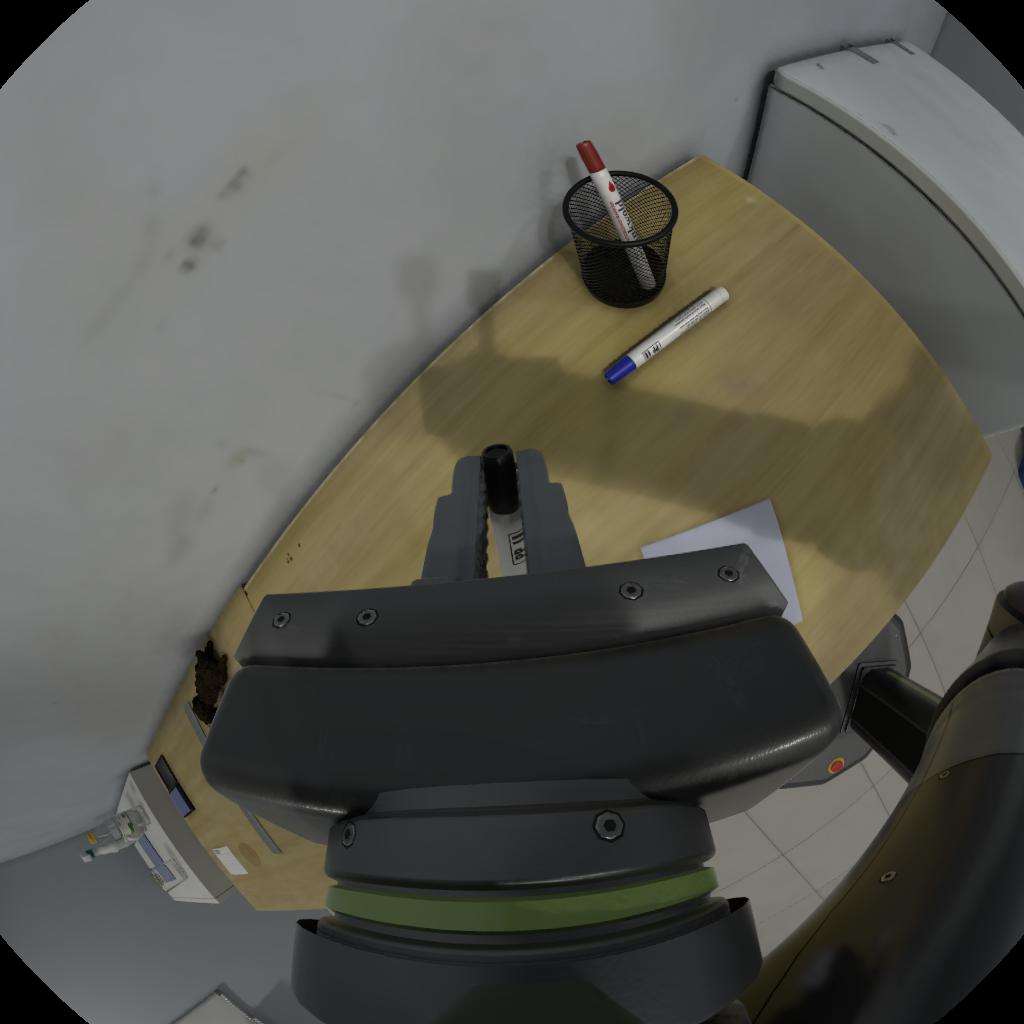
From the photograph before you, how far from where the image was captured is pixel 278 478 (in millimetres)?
353

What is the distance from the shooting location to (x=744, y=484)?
0.951 feet

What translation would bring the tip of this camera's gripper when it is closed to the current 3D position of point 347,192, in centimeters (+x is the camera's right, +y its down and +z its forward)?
(-9.6, -17.9, 1.2)

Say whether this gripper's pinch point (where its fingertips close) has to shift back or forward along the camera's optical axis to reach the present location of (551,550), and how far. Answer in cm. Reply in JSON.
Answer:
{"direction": "back", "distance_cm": 6.1}

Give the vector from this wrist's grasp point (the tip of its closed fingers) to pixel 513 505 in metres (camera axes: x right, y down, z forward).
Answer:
(0.005, 0.013, -0.003)

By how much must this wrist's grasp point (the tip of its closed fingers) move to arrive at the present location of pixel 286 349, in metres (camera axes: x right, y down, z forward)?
(-0.162, -0.104, 0.083)

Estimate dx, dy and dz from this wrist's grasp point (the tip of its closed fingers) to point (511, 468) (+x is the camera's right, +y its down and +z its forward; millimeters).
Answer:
(4, -1, -11)

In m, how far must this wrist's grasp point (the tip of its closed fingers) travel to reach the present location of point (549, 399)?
0.195

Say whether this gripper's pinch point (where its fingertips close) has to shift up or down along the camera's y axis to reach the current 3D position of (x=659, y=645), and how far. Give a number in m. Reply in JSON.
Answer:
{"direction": "down", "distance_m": 0.037}

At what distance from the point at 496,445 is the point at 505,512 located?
2.7 cm

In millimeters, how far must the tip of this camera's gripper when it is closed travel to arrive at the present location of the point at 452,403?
221

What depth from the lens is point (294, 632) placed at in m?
0.070

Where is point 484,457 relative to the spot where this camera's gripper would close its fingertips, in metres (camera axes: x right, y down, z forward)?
(-0.006, -0.005, -0.014)

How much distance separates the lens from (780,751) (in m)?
0.041

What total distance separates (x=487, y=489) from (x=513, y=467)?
0.014 m

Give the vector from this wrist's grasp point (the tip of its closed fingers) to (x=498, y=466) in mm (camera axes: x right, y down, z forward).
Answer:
(-1, -1, -14)

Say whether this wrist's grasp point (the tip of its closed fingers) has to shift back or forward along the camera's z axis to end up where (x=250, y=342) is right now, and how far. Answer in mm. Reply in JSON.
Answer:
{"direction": "forward", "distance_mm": 54}

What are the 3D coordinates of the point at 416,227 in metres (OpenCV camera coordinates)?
(-0.069, -0.205, 0.233)

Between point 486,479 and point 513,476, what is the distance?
0.034ft

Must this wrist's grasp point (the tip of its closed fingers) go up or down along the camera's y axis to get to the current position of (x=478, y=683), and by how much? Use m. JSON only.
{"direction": "down", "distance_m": 0.042}
